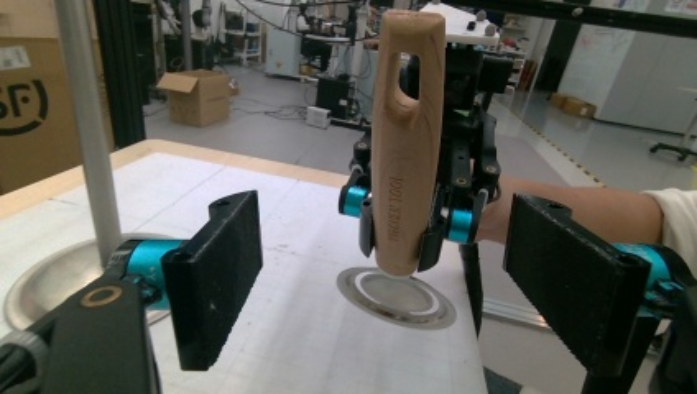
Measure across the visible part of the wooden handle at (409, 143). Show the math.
Physical span ≈ 2.2 cm
Edges: (372, 141), (438, 146)
Span in pixels = sqrt((438 - 372)^2 + (146 - 141)^2) = 66 px
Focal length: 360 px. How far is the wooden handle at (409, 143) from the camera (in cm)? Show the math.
Depth = focal length * physical span / span in pixels = 360 * 2.2 / 66 = 12.0 cm
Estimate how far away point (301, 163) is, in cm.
234.5
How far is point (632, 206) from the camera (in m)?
0.34
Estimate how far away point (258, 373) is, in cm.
26.5
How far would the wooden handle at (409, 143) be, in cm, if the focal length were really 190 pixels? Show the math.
Depth = focal length * physical span / span in pixels = 190 * 2.2 / 66 = 6.3 cm
